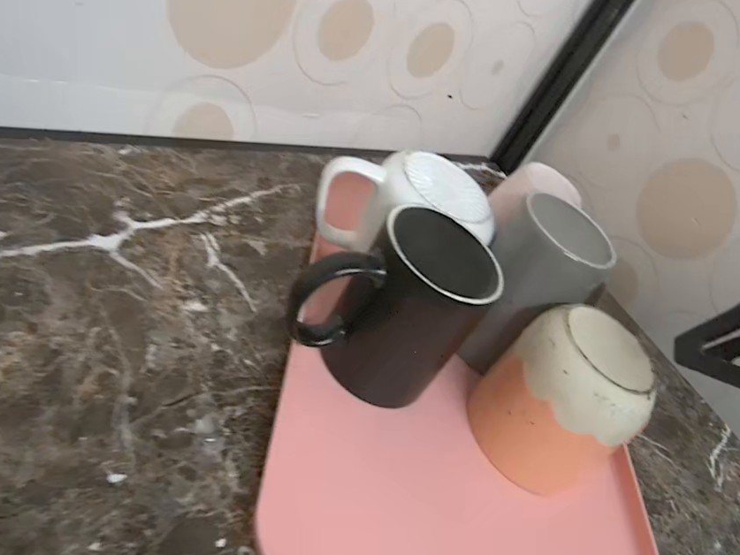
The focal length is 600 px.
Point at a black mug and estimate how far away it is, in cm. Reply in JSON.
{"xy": [423, 285], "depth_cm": 32.4}
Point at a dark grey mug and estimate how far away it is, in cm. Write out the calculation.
Position in the image: (553, 253)
Opposite edges: (459, 353), (588, 215)
Apparent size = sqrt((588 - 459)^2 + (353 - 215)^2) = 189 px
Physical size: about 13.3 cm
Distance = focal length * physical size / apparent size = 600 * 13.3 / 189 = 42.2 cm
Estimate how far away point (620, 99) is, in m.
0.698
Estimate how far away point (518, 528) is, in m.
0.369
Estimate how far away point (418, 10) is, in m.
0.562
